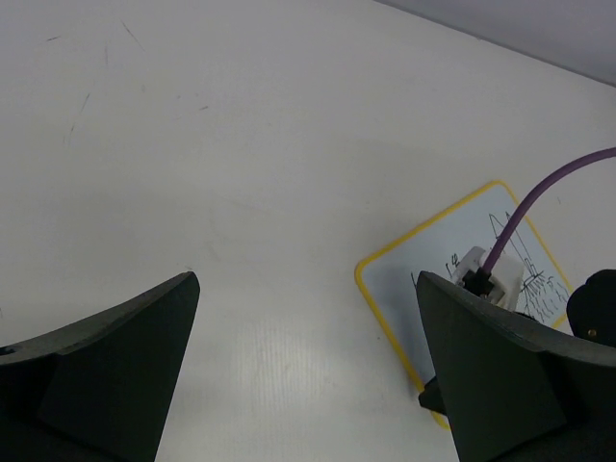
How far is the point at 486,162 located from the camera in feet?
1.801

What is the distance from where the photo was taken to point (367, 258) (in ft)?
1.414

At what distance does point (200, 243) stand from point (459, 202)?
0.341m

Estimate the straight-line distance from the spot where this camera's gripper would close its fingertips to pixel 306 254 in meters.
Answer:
0.257

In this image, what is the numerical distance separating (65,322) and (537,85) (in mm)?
772

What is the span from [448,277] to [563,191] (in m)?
0.295

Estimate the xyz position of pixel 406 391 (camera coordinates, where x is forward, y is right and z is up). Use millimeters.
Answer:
(398, 103, -163)

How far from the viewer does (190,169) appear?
391 millimetres

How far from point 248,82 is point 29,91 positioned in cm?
22.2

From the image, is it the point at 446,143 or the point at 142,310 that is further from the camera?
the point at 446,143

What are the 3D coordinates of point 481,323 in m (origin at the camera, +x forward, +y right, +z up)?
(0.095, 0.043, -0.022)

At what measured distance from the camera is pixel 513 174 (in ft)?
1.843

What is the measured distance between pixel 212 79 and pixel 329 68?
15.9cm

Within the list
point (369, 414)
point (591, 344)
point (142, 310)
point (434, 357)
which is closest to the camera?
point (591, 344)

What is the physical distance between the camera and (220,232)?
0.382 m

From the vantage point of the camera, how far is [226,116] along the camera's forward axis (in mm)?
425

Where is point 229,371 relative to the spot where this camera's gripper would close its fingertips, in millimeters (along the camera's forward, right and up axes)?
(196, -72, -106)

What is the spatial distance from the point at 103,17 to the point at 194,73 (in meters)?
0.113

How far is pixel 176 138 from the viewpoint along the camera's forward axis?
39.7 cm

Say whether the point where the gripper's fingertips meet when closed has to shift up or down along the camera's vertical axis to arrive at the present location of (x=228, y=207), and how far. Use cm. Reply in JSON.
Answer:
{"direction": "up", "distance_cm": 4.8}

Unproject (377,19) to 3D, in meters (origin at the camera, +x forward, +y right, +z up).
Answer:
(0.562, 0.102, 0.326)

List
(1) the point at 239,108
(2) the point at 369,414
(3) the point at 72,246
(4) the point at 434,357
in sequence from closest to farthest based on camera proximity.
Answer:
(4) the point at 434,357 < (3) the point at 72,246 < (2) the point at 369,414 < (1) the point at 239,108

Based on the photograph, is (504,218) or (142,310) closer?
(142,310)

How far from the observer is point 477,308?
10.2 centimetres

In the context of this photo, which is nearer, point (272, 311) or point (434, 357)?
point (434, 357)

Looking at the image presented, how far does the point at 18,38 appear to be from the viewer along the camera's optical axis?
0.374 m

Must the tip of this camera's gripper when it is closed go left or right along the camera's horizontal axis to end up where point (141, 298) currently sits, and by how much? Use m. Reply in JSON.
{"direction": "left", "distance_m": 0.049}
